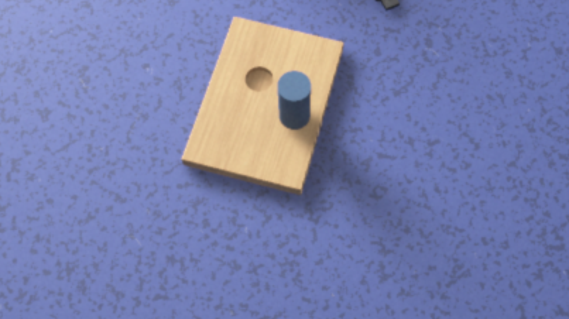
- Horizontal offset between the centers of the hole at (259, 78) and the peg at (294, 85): 4.0cm
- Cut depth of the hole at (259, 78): 0.6cm
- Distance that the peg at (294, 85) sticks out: 4.8cm
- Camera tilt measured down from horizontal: 68°
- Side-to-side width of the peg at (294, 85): 2.3cm
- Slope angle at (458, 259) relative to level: 0°
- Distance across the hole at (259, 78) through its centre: 2.1cm
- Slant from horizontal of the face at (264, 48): 0°
